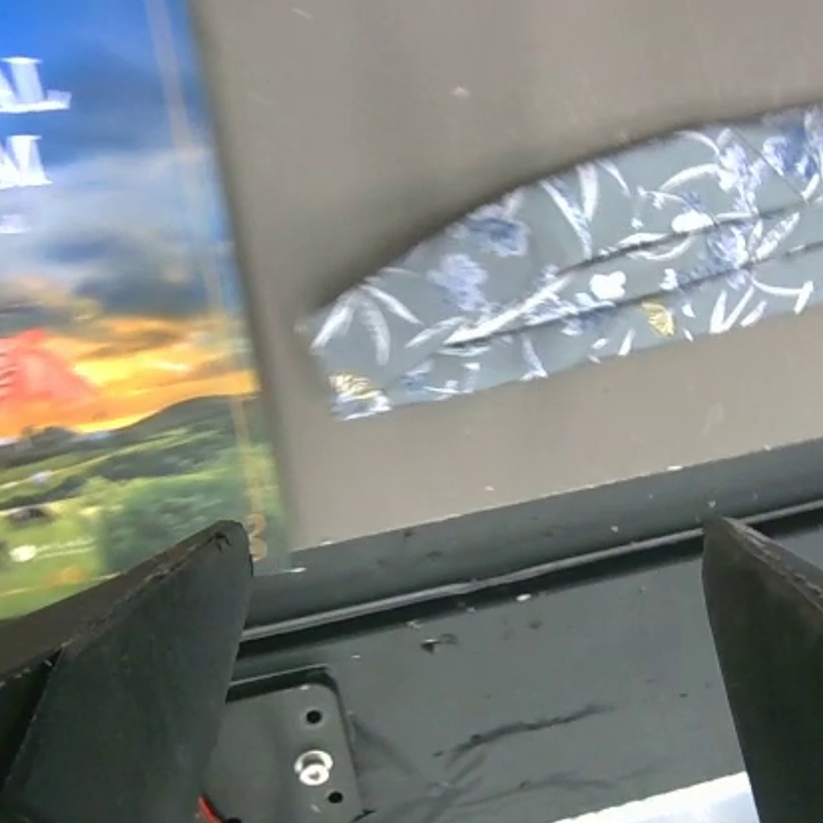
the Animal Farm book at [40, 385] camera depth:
23.4 centimeters.
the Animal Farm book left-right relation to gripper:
Left.
